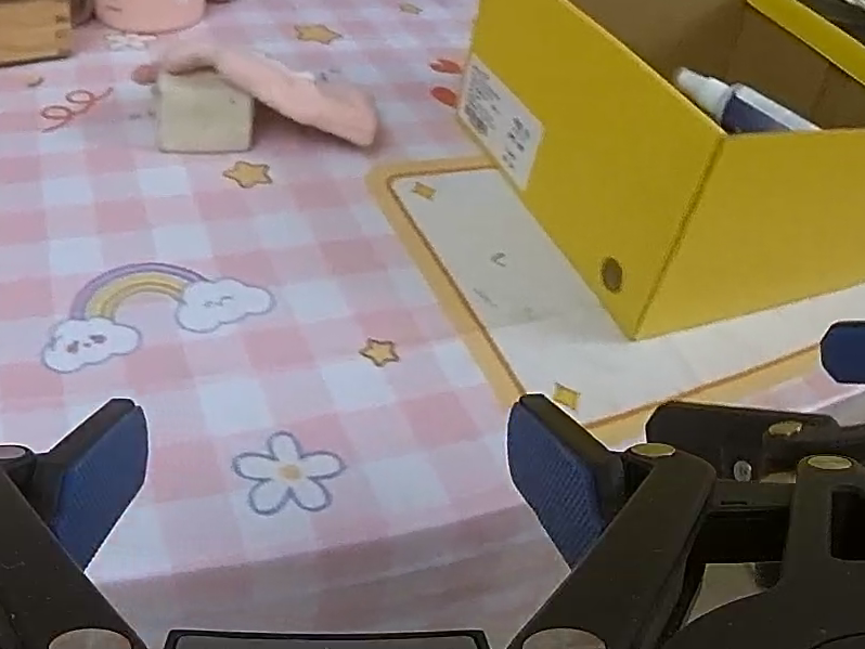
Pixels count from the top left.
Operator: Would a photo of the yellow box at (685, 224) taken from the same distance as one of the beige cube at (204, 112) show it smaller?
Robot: no
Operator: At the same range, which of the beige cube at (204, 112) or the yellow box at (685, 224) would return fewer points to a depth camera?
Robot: the beige cube
